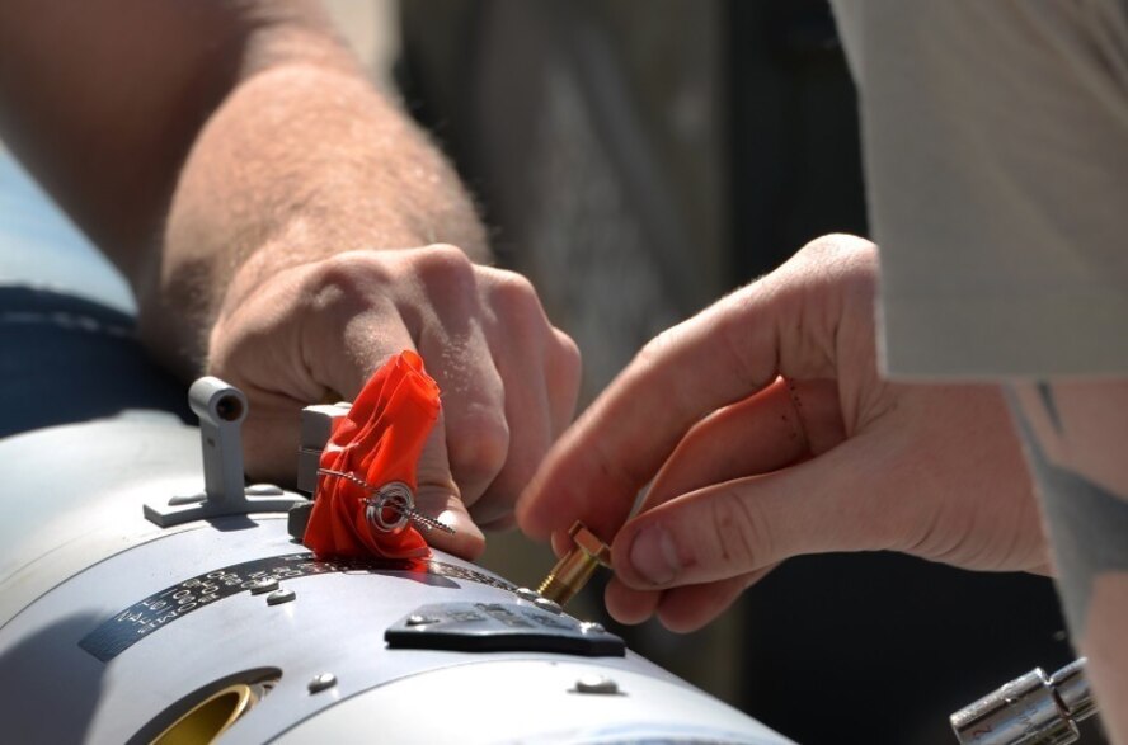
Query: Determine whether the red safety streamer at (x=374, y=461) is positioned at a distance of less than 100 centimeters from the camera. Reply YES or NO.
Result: YES.
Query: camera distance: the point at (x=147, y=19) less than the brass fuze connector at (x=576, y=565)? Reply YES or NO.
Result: NO.
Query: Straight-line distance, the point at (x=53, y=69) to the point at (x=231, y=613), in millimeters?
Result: About 528 millimeters, straight-line.
